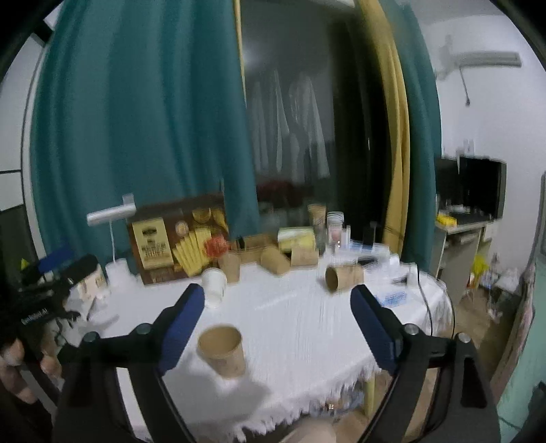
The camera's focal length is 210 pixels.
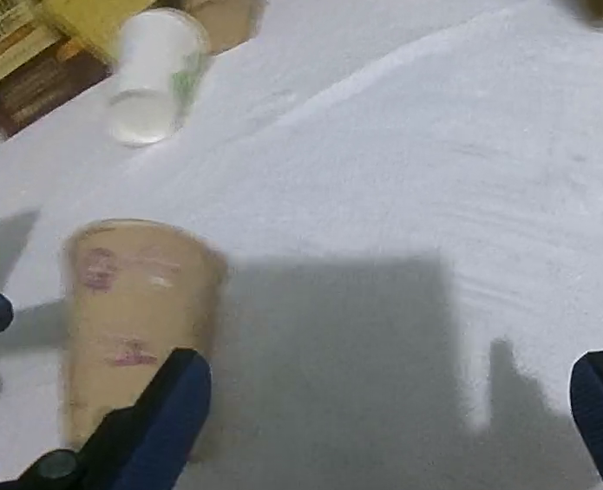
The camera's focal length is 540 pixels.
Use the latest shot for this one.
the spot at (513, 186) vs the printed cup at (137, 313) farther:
The spot at (513, 186).
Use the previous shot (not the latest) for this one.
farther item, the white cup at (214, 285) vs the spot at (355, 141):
The spot at (355, 141).
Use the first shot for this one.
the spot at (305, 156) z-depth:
134.1 centimeters.
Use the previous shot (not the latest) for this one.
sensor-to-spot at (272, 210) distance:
128.0 centimeters.
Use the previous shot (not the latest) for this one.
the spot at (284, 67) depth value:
105.0 centimeters.
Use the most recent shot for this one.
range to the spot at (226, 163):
32.2 centimeters.
